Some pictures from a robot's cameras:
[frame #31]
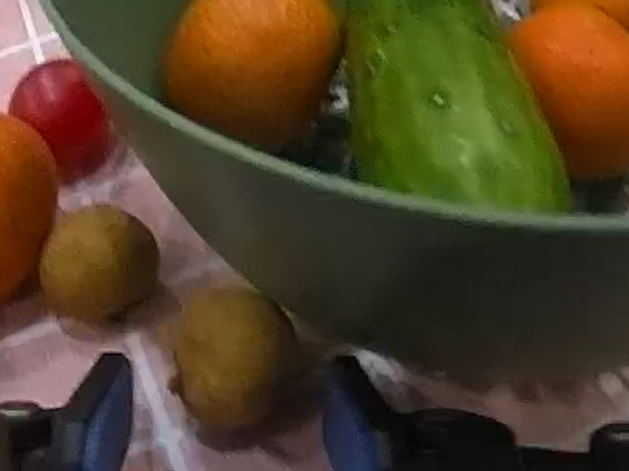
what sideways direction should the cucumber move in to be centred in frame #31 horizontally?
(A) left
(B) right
A
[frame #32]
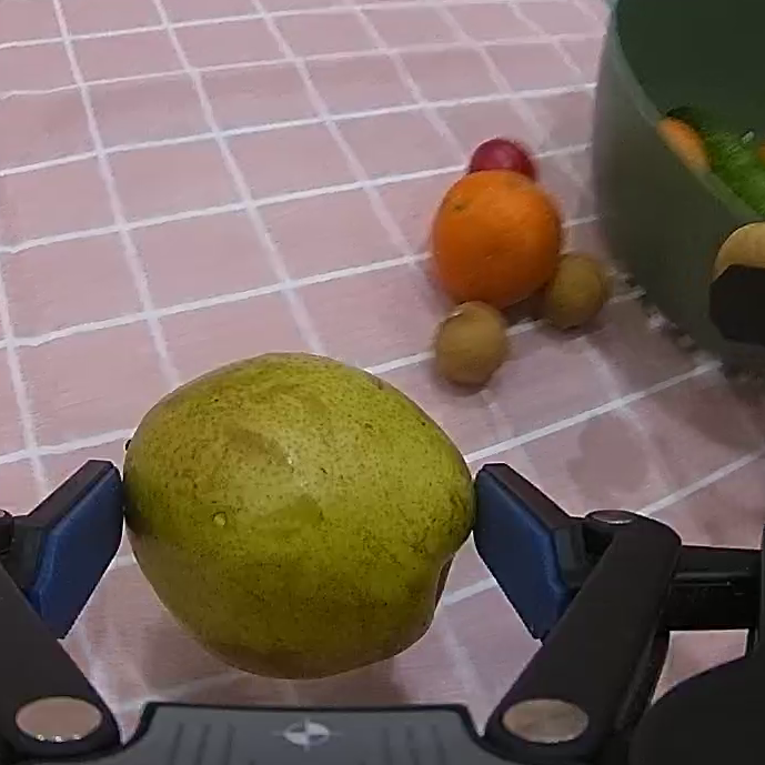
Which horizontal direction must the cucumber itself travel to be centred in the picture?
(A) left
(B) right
A
